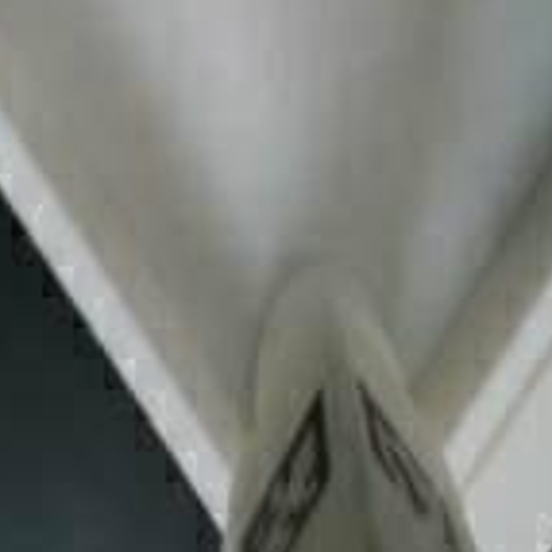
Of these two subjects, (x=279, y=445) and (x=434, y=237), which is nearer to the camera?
(x=279, y=445)

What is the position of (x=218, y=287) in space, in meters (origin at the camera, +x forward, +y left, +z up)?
(0.150, 0.014, -0.002)

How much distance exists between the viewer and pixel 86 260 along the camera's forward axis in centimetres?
12.2

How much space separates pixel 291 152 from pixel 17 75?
60 mm

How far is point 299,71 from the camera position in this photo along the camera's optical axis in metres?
0.145

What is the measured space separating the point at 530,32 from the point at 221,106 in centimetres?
7.5

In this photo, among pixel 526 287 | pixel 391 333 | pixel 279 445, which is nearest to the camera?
pixel 279 445

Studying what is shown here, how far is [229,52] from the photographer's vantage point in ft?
0.473

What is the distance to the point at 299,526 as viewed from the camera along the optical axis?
0.082m

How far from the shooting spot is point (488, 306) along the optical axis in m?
0.143

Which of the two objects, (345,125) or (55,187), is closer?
(55,187)

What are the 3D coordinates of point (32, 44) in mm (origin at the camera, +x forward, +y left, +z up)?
(143, 54, 29)

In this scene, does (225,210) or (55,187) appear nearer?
(55,187)

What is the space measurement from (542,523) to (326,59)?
0.256 feet

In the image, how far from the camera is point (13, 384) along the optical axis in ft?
0.508

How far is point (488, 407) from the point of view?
0.424ft

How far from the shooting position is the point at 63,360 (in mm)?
154

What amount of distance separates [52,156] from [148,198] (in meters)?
0.023

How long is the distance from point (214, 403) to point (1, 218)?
0.184ft

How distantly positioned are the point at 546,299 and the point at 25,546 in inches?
5.15

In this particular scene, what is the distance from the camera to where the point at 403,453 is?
0.093m

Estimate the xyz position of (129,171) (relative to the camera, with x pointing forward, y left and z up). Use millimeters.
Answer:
(146, 34, 14)

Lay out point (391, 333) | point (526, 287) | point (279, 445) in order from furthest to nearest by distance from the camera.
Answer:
point (391, 333) > point (526, 287) > point (279, 445)
